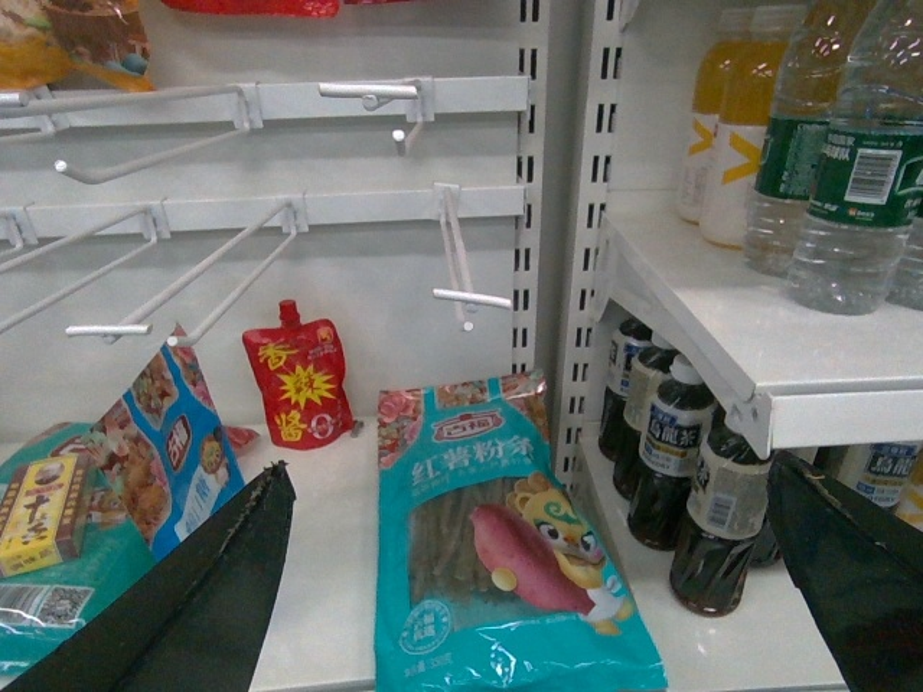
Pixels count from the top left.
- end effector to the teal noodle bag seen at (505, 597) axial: 0.21 meters
